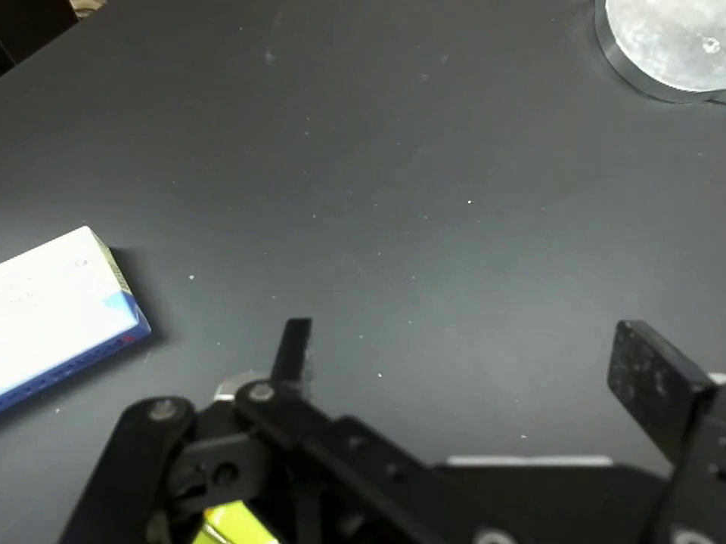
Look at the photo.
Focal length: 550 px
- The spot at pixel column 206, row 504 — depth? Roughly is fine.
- 11 cm
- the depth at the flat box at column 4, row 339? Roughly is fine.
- 33 cm
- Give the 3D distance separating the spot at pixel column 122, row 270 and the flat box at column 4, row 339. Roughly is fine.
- 9 cm
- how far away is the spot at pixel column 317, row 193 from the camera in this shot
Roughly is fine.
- 43 cm
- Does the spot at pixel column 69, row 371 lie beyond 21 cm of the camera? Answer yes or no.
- yes
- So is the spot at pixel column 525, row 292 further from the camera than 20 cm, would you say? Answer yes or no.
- yes
